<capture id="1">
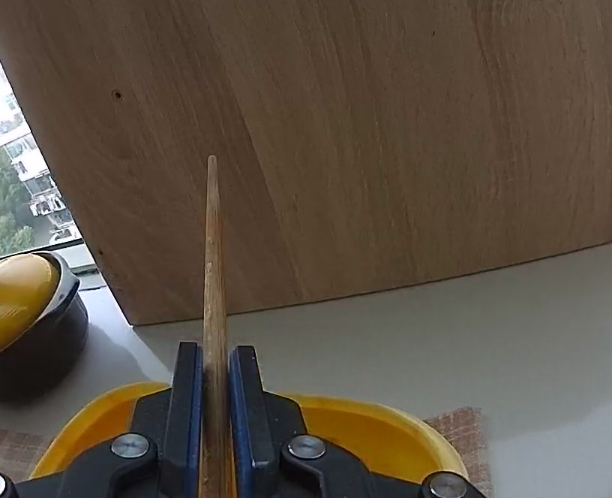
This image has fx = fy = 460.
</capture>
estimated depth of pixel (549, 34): 255 mm
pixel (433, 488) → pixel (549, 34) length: 295 mm
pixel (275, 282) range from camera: 375 mm
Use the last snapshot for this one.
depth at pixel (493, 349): 299 mm
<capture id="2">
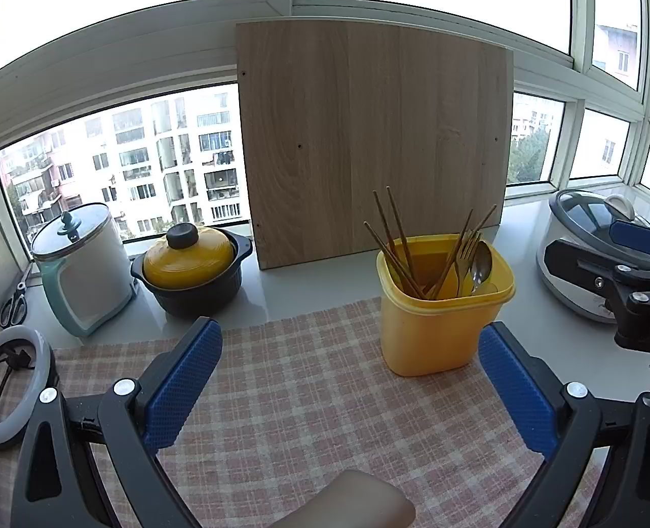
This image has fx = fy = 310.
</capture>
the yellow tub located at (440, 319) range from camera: 282 mm
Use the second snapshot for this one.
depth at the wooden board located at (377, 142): 487 mm
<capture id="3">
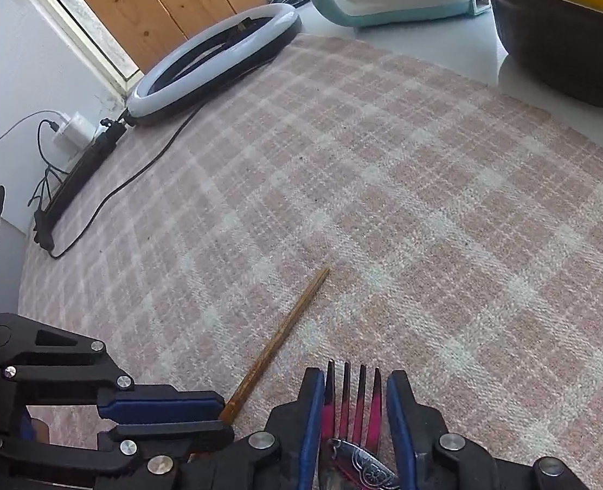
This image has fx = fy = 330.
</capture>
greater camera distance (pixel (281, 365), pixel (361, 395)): Pixel (281, 365)
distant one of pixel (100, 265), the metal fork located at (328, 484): Pixel (100, 265)
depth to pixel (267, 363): 146 mm
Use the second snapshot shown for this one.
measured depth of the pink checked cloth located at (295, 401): 341 mm
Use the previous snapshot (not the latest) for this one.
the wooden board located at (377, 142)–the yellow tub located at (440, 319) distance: 330 mm
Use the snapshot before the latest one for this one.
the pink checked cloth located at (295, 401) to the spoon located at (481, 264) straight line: 275 mm
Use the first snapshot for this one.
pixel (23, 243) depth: 541 mm
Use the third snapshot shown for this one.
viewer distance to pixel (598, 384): 79 mm
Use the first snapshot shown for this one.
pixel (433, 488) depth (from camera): 73 mm
